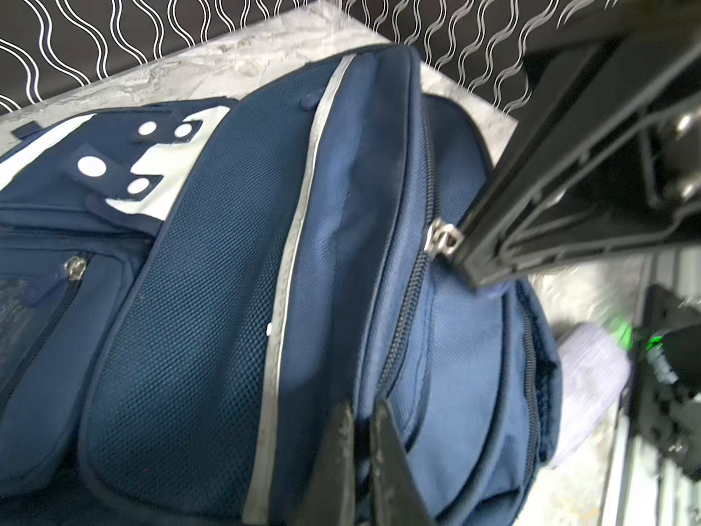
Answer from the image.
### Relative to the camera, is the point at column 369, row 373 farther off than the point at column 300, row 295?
No.

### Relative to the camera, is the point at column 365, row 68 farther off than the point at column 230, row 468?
Yes.

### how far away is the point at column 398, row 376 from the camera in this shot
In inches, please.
4.1 inches.

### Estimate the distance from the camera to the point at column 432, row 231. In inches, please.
4.6 inches.

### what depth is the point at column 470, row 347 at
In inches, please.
4.9 inches.

